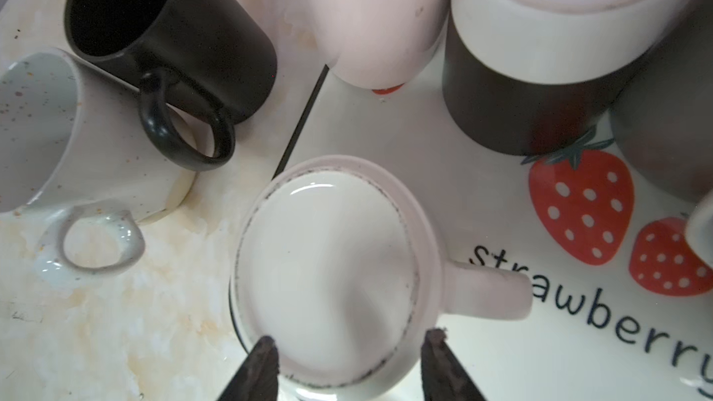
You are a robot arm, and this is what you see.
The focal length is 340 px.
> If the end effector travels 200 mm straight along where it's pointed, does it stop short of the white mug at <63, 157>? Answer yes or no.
no
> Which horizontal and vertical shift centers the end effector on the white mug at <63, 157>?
134 mm to the left, 16 mm up
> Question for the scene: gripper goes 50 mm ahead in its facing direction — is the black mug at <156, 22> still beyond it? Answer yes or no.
yes
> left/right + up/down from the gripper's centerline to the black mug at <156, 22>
88 mm to the left, 71 mm up
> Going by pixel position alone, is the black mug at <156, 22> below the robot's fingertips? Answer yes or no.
no
